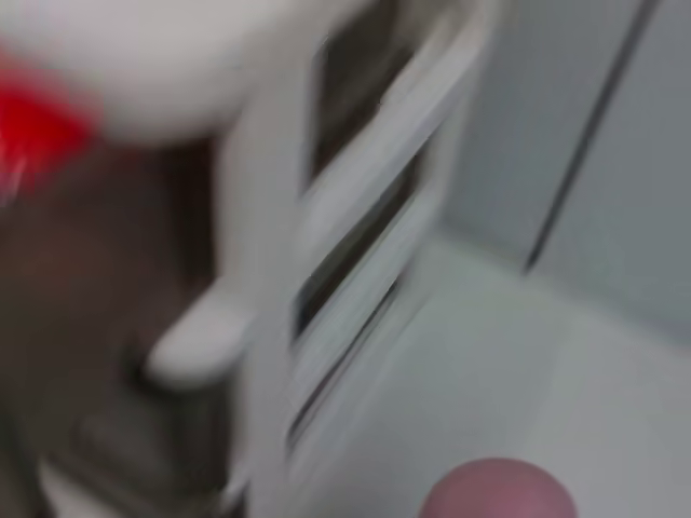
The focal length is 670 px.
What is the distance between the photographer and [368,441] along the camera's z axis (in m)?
0.411

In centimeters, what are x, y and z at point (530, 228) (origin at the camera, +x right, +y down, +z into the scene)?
(14.5, -1.8, 48.2)

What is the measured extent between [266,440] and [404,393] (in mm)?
171

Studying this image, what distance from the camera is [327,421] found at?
405mm

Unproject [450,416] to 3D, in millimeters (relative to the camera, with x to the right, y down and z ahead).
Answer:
(78, 104, 428)

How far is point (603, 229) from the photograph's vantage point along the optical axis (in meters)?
0.462

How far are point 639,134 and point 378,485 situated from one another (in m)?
0.264

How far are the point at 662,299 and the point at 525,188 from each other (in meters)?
0.126

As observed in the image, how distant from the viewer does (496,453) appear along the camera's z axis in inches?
16.50

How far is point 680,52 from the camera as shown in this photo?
14.65 inches

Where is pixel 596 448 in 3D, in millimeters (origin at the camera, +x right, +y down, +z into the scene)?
(171, 125, 432)

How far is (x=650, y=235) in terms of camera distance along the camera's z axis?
17.78 inches

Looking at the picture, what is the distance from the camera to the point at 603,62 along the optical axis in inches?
15.51

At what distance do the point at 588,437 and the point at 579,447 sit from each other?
10mm

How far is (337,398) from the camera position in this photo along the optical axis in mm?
409

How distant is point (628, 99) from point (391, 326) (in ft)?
0.661

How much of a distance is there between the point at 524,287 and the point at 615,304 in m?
0.067

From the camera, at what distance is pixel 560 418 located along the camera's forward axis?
439 mm
